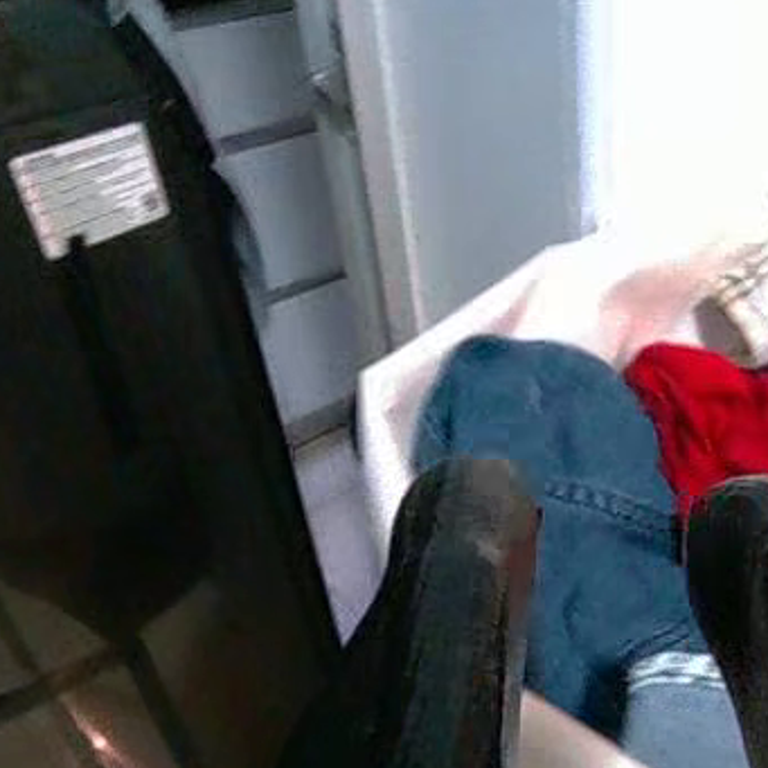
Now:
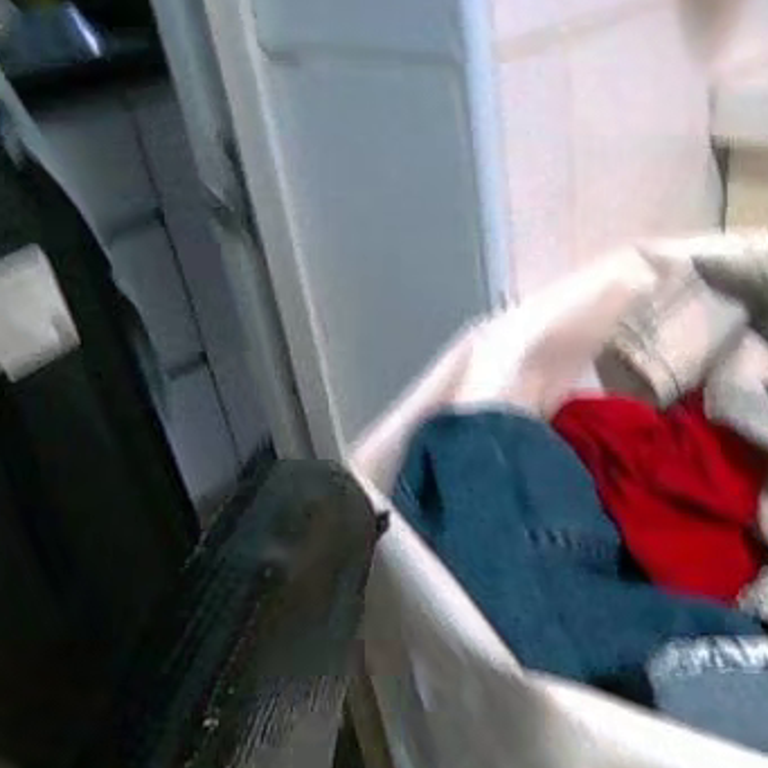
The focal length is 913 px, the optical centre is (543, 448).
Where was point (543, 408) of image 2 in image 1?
[623, 352]
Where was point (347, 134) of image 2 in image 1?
[451, 17]
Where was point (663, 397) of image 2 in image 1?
[758, 357]
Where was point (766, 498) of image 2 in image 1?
out of view
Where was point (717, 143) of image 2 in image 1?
out of view
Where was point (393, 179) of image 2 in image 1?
[492, 72]
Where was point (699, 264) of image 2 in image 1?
out of view
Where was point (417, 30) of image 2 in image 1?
out of view
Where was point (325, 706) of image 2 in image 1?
on the gripper
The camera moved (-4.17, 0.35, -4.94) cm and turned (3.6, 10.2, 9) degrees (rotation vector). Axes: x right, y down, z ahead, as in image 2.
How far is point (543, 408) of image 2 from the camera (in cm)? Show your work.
Same point in image 1: (623, 352)
Lens distortion: small
Without the rotation = (623, 352) rotated by (-3.6, -10.2, -9) degrees = (449, 411)
Parallax in x = 449 - 543 = -94 px
Pixels from centre = 449 - 543 = -94 px
Depth = (focal length * move right - pixels from centre * move ahead) / parallax = (913 * (-4.17) - (-94) * (-4.94)) / (-94) = (-3807.21 - 464.36) / (-94) = -4271.57 / (-94) = 45.4 cm
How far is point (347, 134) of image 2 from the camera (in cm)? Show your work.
Same point in image 1: (451, 17)
Lens distortion: small
Without the rotation = (451, 17) rotated by (-3.6, -10.2, -9) degrees = (224, 102)
Parallax in x = 224 - 347 = -123 px
Pixels from centre = 224 - 543 = -319 px
Depth = (focal length * move right - pixels from centre * move ahead) / parallax = (913 * (-4.17) - (-319) * (-4.94)) / (-123) = (-3807.21 - 1575.86) / (-123) = -5383.07 / (-123) = 43.8 cm
